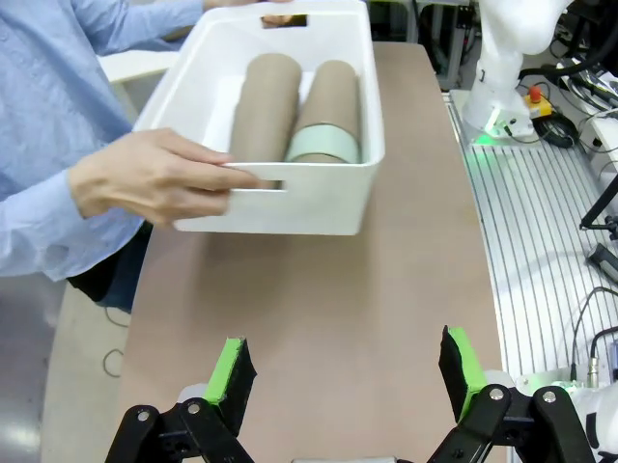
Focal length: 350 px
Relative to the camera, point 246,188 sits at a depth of 29.3 cm.
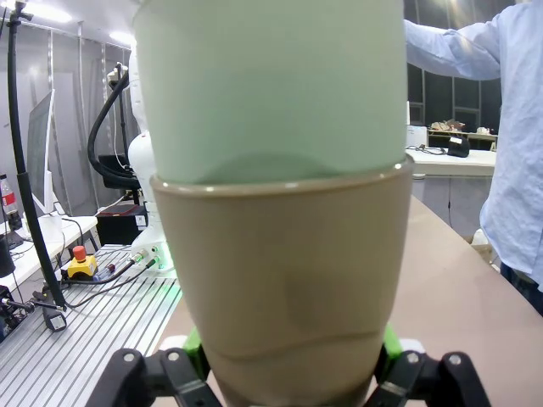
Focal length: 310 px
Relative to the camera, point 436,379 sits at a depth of 7.8 cm.
